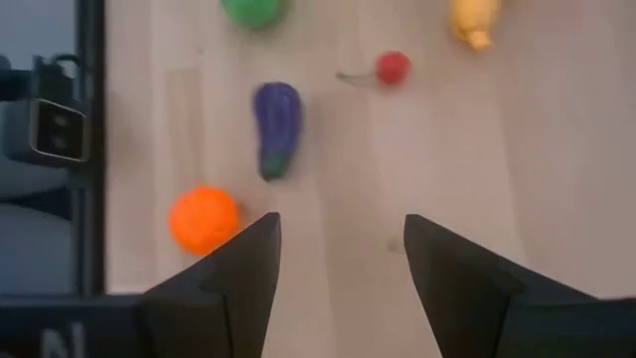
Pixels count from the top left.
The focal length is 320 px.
1. How far to the left or right of where the gripper is pointing is the orange ribbed toy fruit?
left: 9.1 cm
2. What move do the gripper fingers need, in their own frame, to reach the purple eggplant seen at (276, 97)?
left: 4.0 cm, up: 2.7 cm, forward: 14.4 cm
3. what's the forward distance to the orange ribbed toy fruit from the fingertips along the tool axis
approximately 10.9 cm
